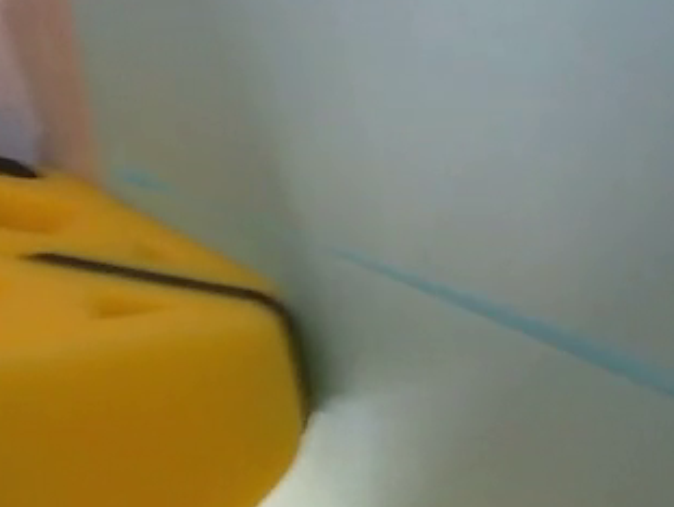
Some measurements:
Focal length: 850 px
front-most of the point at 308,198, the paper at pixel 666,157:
The paper at pixel 666,157
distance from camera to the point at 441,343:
7 centimeters
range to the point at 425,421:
7 centimeters
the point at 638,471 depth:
6 centimeters
